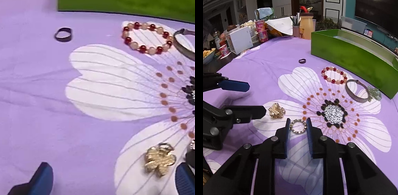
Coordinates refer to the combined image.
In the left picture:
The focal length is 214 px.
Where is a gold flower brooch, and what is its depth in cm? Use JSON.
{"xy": [160, 158], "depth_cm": 14.4}
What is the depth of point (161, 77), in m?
0.20
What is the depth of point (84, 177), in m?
0.14
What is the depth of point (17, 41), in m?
0.20
